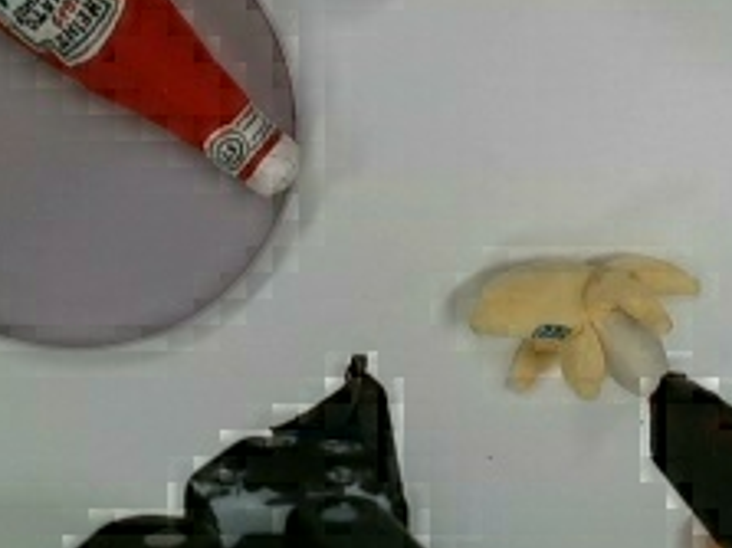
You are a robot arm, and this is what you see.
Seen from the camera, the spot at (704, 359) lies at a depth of 0.62 meters.
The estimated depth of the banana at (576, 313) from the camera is 0.60 meters.
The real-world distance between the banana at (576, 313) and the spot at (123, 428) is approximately 0.27 meters.
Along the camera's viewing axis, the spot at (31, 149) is 0.57 meters out.
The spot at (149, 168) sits 0.58 meters from the camera.
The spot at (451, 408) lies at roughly 0.61 meters from the camera.
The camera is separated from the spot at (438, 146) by 0.60 meters.
